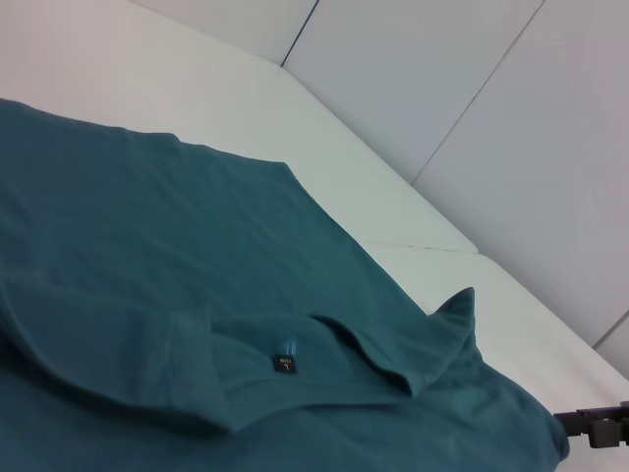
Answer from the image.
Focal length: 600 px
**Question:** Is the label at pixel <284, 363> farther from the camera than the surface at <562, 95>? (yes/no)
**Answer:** No

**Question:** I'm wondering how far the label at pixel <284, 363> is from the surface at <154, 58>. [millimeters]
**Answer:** 546

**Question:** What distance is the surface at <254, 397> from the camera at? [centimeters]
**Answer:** 34.9

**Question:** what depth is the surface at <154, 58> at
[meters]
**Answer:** 0.783

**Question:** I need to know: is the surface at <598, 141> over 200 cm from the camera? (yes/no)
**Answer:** No

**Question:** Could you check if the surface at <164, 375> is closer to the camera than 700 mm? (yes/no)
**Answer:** Yes

